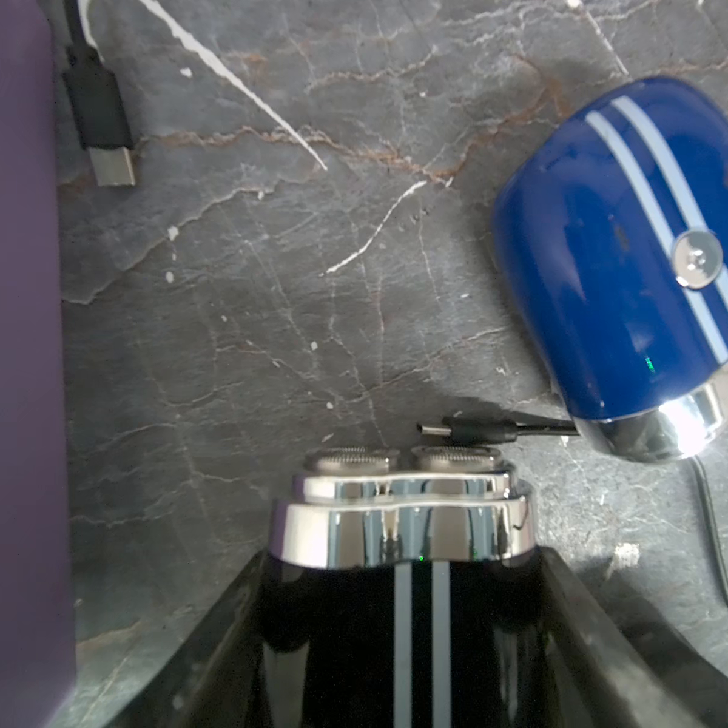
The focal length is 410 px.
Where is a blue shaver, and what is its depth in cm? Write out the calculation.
Location: (662, 286)
Edges: (575, 114), (727, 423)
Size in pixels = √((727 − 575)² + (423 − 114)²) = 344 px
Real size ≈ 6.5 cm
Distance from the camera = focal length × real size / size in pixels = 410 × 6.5 / 344 = 7.7 cm
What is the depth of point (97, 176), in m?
0.091
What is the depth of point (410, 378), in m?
0.105
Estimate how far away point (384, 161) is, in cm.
10.2
